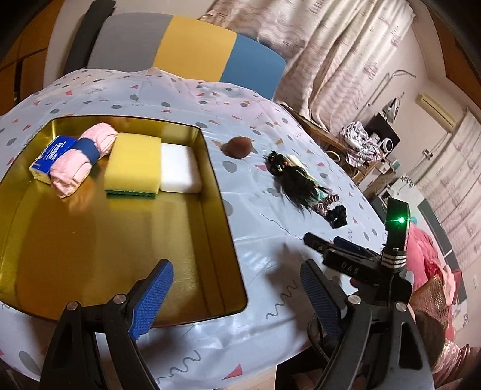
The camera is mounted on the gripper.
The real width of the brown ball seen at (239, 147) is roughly 5.7 cm.
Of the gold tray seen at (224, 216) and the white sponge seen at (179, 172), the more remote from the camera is the white sponge.
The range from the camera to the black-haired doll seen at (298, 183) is 37.3 cm.
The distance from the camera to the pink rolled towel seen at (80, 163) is 15.6 cm.
